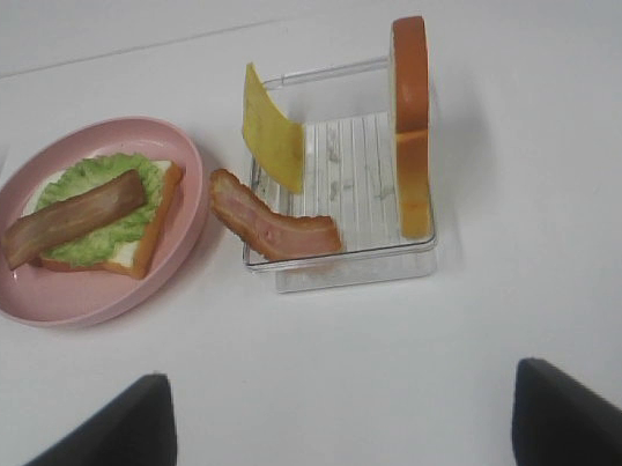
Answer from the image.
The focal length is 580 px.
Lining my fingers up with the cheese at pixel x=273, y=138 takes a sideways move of 4.1cm to the left.
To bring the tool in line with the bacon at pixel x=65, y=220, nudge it left.
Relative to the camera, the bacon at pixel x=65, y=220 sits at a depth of 47.6cm.
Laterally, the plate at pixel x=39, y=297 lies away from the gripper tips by 23.1cm to the left.
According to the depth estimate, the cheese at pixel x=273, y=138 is 47.0cm from the camera.
